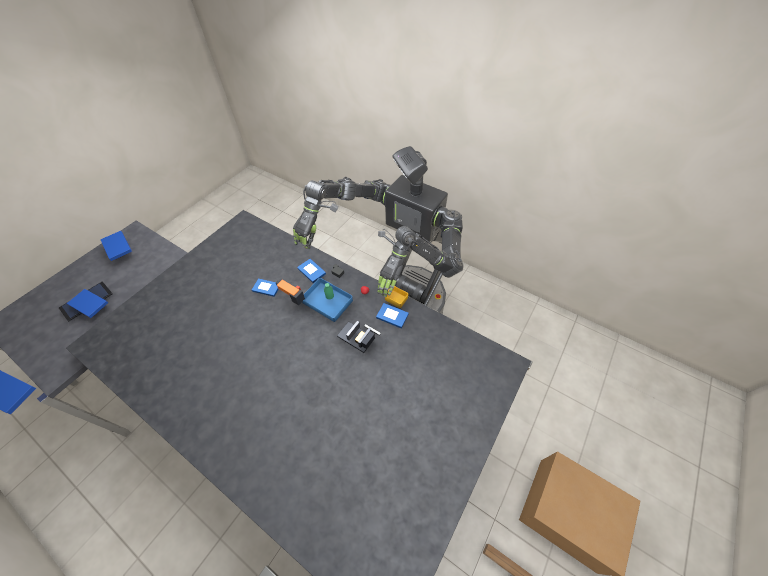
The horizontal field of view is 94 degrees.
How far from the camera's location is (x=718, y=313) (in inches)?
82.29

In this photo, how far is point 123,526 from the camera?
1.973m

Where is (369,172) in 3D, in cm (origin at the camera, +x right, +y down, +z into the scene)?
(-11.9, -94.5, 292.1)

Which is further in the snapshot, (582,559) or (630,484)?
(630,484)

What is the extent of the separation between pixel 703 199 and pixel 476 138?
1.186m

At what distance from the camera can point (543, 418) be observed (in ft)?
7.483

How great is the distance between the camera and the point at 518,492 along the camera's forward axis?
6.704 ft

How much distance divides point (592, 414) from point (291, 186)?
3.239 metres

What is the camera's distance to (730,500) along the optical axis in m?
2.007

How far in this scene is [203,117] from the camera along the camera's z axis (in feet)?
10.485

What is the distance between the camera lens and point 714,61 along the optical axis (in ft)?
4.568

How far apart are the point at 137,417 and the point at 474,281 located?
2576mm

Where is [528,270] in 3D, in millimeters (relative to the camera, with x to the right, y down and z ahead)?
(1088, -132, 2690)

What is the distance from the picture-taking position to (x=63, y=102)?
235.2 cm

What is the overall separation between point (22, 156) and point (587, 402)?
399.3cm

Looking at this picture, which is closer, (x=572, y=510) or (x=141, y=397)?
(x=141, y=397)

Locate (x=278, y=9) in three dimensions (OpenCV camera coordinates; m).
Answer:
(-0.689, -1.820, 2.334)

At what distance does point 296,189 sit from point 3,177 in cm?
206.5

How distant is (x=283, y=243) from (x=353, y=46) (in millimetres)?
1304

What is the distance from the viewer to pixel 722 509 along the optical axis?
1983mm

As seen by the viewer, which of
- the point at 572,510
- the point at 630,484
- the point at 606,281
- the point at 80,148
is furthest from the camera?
the point at 80,148

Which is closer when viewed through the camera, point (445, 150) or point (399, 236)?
point (399, 236)

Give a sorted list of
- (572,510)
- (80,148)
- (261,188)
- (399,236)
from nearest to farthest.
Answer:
(399,236)
(572,510)
(80,148)
(261,188)
